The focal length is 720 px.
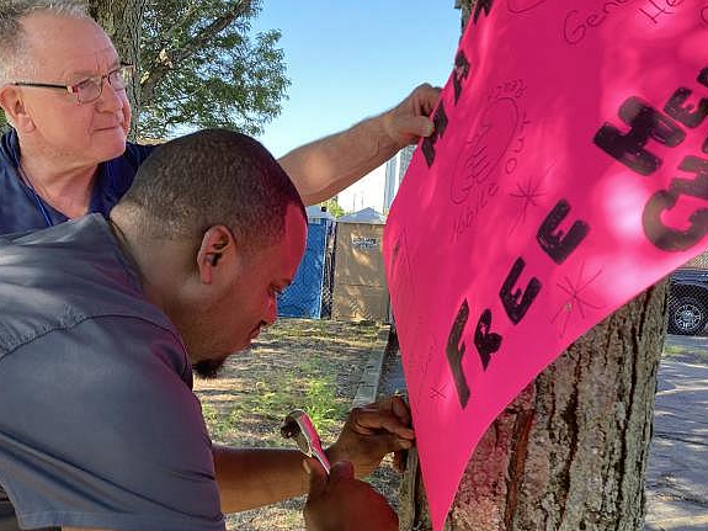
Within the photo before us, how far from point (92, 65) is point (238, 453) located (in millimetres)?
1199

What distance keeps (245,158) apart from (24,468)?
0.59 metres

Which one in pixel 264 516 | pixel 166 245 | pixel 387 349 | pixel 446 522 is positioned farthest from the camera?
pixel 387 349

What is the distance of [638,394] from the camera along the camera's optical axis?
1.40 metres

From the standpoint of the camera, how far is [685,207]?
85 centimetres

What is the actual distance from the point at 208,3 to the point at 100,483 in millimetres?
12878

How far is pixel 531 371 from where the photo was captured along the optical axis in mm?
915

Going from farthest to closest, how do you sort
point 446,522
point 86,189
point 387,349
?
point 387,349 → point 86,189 → point 446,522

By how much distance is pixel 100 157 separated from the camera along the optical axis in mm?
2103

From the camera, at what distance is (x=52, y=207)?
2056mm

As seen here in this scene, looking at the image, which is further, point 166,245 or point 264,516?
point 264,516

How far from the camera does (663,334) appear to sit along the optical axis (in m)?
1.47

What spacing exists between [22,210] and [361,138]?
972mm

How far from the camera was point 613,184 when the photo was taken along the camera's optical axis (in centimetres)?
93

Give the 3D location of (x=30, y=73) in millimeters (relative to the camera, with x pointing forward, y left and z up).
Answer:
(2053, 934, 554)

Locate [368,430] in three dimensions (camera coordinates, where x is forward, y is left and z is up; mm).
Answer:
(1750, -36, -402)

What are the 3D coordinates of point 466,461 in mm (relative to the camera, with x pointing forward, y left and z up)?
(1053, -164, -286)

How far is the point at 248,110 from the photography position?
14736mm

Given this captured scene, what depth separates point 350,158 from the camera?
6.80 ft

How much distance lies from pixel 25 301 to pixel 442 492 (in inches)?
27.3

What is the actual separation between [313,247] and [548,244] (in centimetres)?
1230

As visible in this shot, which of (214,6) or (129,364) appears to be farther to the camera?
(214,6)

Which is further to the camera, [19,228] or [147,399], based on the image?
[19,228]
